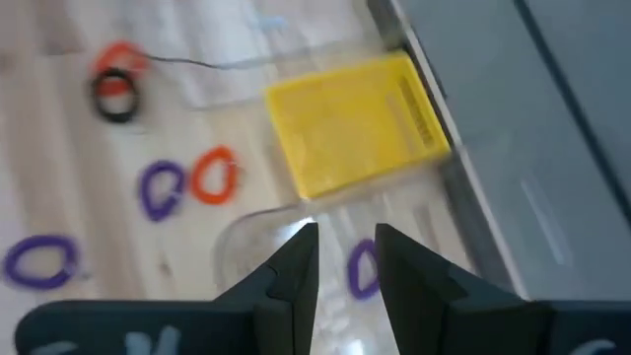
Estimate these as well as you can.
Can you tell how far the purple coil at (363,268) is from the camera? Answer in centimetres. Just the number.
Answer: 32.2
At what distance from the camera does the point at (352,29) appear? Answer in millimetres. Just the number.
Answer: 382
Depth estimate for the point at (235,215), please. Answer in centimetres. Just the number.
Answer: 31.1
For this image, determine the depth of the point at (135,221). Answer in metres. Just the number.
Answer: 0.293
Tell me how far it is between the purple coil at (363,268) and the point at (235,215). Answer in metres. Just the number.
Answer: 0.138
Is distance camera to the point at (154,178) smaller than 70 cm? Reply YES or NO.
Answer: YES
